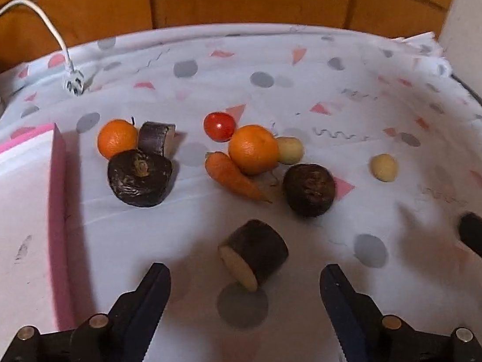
Input: Spin the picture a full turn in its own plane. Which side of the dark round root is the tomato near 219,126 on then, left or right?
Output: right
Input: Would a robot that believes the tomato near 219,126 is further right than the dark round root in this view be mistaken?
Output: no
Input: Would a line sliding down from the top of the photo reach the dark cut chunk before the dark round root?
Output: no
Input: Suppose the gripper picks items starting from the bottom of the frame and working up. Which of the dark cut chunk or the carrot does it pick second?
Output: the carrot
